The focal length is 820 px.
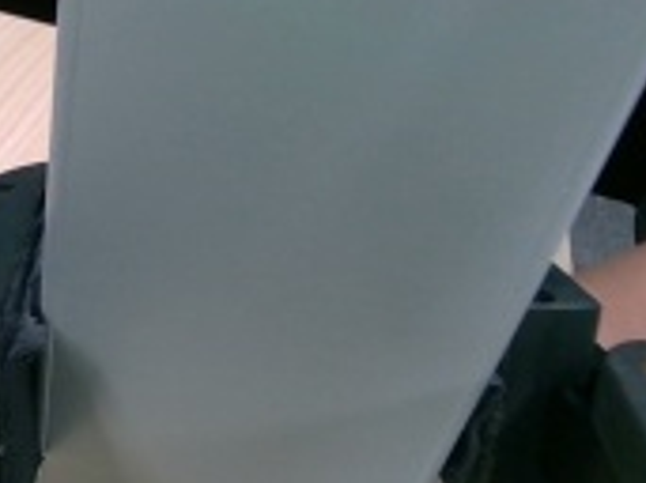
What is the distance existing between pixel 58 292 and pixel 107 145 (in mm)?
17

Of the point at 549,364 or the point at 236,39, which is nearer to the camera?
the point at 236,39

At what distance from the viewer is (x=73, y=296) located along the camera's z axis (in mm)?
75

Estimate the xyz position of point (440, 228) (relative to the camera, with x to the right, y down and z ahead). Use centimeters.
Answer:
(0.9, -0.1, 7.2)

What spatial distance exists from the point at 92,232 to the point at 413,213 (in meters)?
0.028

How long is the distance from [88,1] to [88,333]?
0.110ft

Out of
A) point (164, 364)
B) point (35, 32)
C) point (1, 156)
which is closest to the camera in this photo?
point (164, 364)

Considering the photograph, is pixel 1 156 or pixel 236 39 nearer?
pixel 236 39

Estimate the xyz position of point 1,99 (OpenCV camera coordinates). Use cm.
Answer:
(-18.9, -8.3, 45.6)

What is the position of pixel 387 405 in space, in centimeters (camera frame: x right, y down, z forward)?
(0.6, 1.6, 8.4)

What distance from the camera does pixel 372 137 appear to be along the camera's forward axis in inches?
2.64

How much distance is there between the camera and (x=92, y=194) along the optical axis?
0.227ft

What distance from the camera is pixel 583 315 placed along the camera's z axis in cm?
8.7

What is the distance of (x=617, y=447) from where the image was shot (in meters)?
0.076

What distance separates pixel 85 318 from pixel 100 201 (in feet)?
0.045

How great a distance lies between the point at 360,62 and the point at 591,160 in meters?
0.020

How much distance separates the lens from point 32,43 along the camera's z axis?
0.512 metres

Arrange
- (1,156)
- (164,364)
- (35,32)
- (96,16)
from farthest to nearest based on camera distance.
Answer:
(35,32) → (1,156) → (164,364) → (96,16)

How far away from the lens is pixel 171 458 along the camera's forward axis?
8.8 centimetres

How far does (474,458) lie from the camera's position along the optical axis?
92 millimetres

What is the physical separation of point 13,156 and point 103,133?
38.4 cm

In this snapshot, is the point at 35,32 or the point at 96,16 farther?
the point at 35,32

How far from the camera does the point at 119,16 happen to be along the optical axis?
6.0 cm
